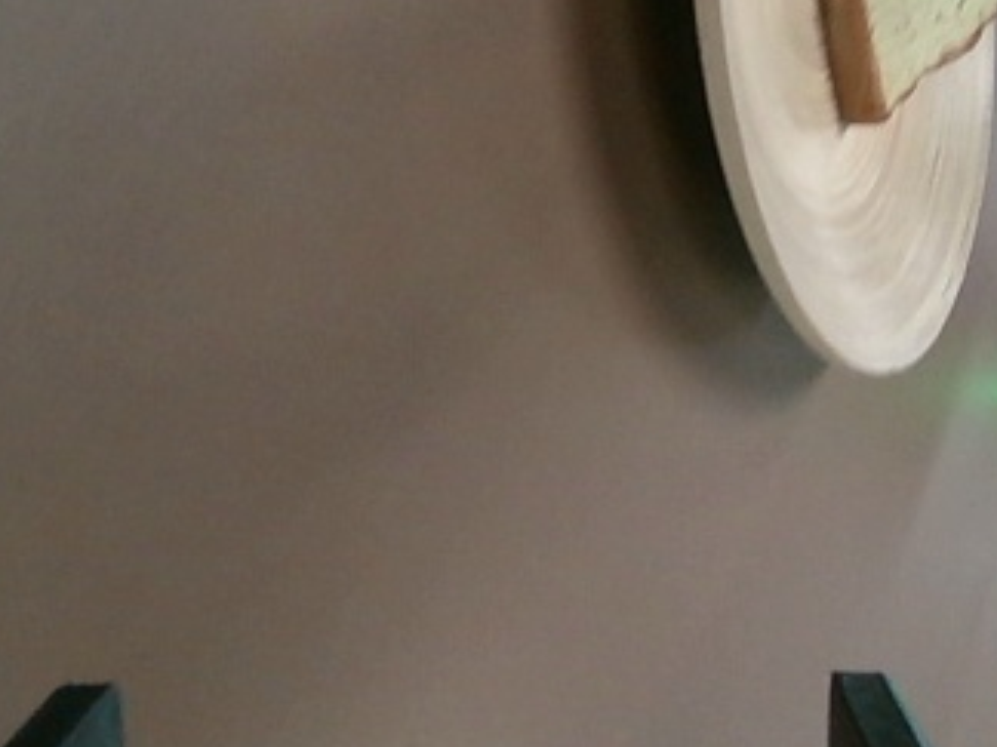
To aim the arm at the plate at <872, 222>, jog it fourteen centimetres right and four centimetres up.
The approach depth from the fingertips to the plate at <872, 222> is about thirty-four centimetres.
